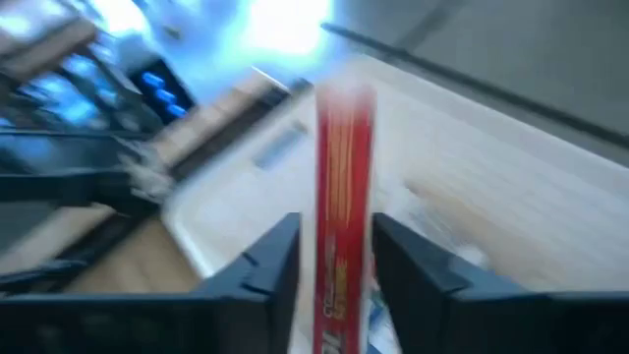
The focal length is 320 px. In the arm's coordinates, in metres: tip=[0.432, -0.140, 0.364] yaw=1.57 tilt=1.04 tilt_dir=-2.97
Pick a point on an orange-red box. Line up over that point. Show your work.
Orange-red box: at (344, 207)
Where the gripper would land: (345, 232)
Error right in the picture ≈ 0.004 m
Error up in the picture ≈ -0.003 m
Picture right, in the arm's axes = (cos(yaw), sin(yaw)) = (cos(1.57), sin(1.57)) = (0.001, 1.000)
Picture up, in the arm's axes = (-sin(yaw), cos(yaw)) = (-1.000, 0.001)
Move = error right × picture right + error up × picture up = 0.004 × (0.001, 1.000) + (-0.003) × (-1.000, 0.001) = (0.003, 0.004) m
New position = tip + move = (0.432, -0.140) + (0.003, 0.004) = (0.435, -0.136) m
Length of the move = √(0.003² + 0.004²) = 0.005 m
Lined up before the move (within 0.02 m)? 0.005 < 0.02, so yes
